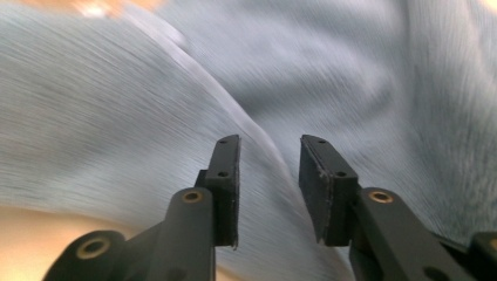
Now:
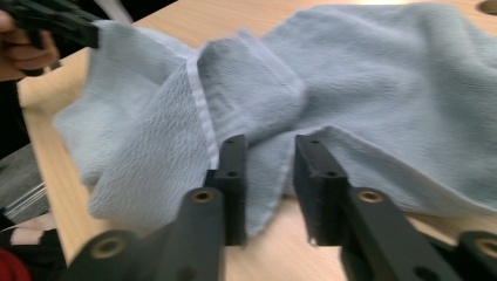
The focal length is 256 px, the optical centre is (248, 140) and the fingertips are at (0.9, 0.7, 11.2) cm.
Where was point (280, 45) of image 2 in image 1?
[196, 9]
